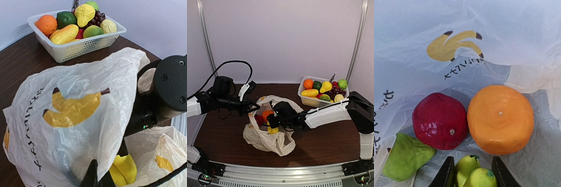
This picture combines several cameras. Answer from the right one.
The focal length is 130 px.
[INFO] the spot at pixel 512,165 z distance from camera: 14.5 centimeters
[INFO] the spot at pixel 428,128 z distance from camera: 13.0 centimeters
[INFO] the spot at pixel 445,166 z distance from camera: 7.7 centimeters
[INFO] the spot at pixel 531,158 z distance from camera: 14.1 centimeters
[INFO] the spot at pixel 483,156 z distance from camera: 16.0 centimeters
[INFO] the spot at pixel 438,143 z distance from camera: 13.4 centimeters
